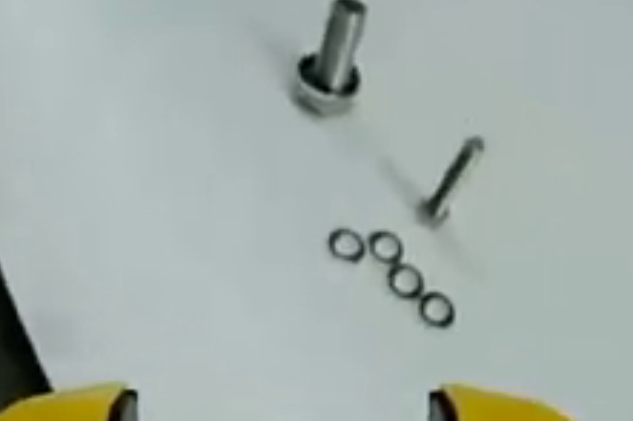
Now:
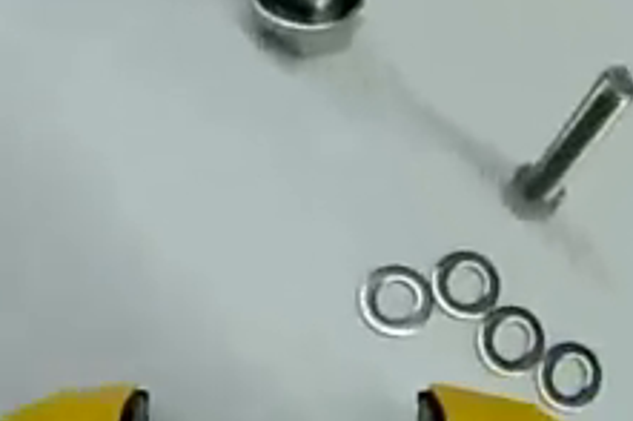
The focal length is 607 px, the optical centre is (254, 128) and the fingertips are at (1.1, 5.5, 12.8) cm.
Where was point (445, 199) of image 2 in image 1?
[380, 205]
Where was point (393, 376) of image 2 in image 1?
[337, 285]
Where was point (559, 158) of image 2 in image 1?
[443, 189]
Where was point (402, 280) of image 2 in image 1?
[350, 238]
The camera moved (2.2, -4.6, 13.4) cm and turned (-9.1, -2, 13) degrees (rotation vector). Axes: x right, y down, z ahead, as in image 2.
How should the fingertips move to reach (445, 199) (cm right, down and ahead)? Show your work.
In image 1: (380, 205)
Lens distortion: small
With the camera's turn undone = (380, 205) rotated by (9.1, 2, -13) degrees = (405, 76)
Disparity in y = 76 - 199 = -123 px
Pixels from centre = 76 - 128 = -52 px
Depth = (focal length · move down - pixels from centre · move ahead) / disparity = (607 · (-4.6) - (-52) · 13.4) / (-123) = (-2792.2 - (-696.8)) / (-123) = -2095.4 / (-123) = 17.0 cm
Right of the camera ≈ 5.5 cm
Down from the camera ≈ 2.0 cm
From the fingertips = (right, down, depth) - fingertips = (5.5, 2.0, 17.0) - (1.1, 5.5, 12.8) = (4.4, -3.5, 4.2) cm
Between the fingers? no
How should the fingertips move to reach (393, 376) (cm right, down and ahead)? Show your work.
In image 1: (337, 285)
Lens distortion: noticeable, but triangulation still works here
With the camera's turn undone = (337, 285) rotated by (9.1, 2, -13) degrees = (378, 162)
Disparity in y = 162 - 376 = -214 px
Pixels from centre = 162 - 128 = 34 px
Depth = (focal length · move down - pixels from centre · move ahead) / disparity = (607 · (-4.6) - 34 · 13.4) / (-214) = (-2792.2 - 455.6) / (-214) = -3247.8 / (-214) = 15.2 cm
Right of the camera ≈ 3.8 cm
Down from the camera ≈ 6.7 cm
From the fingertips = (right, down, depth) - fingertips = (3.8, 6.7, 15.2) - (1.1, 5.5, 12.8) = (2.7, 1.2, 2.4) cm
Between the fingers? no
